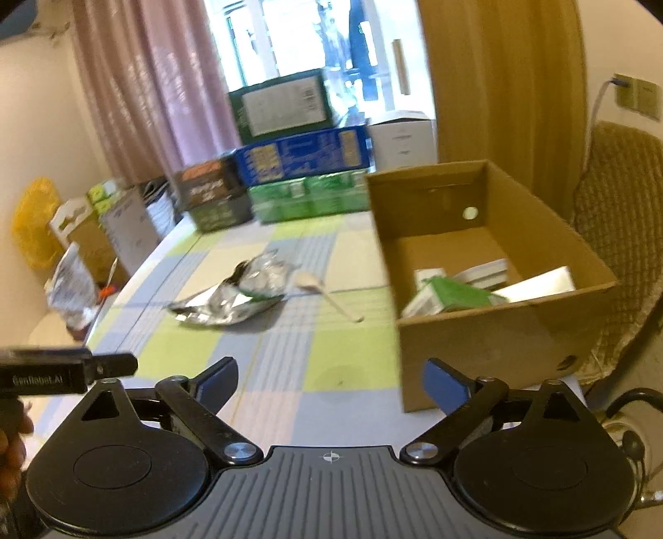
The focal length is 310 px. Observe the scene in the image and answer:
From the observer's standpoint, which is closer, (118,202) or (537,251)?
(537,251)

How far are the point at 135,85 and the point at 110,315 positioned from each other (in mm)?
1554

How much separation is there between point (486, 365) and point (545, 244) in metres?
0.188

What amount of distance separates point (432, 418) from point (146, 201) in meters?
1.673

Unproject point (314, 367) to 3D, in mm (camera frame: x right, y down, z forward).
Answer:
(-19, 96, 361)

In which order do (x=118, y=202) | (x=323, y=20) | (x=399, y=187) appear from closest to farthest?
(x=399, y=187) < (x=118, y=202) < (x=323, y=20)

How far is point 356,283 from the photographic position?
46.9cm

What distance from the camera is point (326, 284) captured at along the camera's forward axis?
0.482m

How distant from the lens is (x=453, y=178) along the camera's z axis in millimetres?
455

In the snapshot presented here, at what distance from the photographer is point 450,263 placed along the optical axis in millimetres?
458

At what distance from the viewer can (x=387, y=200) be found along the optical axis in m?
0.489

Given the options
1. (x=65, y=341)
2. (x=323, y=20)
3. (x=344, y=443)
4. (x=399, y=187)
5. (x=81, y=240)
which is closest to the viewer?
(x=344, y=443)

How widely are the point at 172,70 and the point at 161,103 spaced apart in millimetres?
208

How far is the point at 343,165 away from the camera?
58.9 centimetres

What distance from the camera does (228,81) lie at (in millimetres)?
1281

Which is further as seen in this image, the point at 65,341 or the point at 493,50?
the point at 65,341

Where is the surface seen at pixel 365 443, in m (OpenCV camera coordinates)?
(0.034, 0.151, 0.273)

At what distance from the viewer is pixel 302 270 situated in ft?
1.724

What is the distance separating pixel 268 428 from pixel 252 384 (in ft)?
0.224

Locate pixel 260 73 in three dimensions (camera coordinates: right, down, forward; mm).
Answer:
(-400, -1218, 1439)

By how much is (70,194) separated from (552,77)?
2426 millimetres

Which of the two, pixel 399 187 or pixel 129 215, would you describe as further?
pixel 129 215

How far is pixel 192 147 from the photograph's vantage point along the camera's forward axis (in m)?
1.524
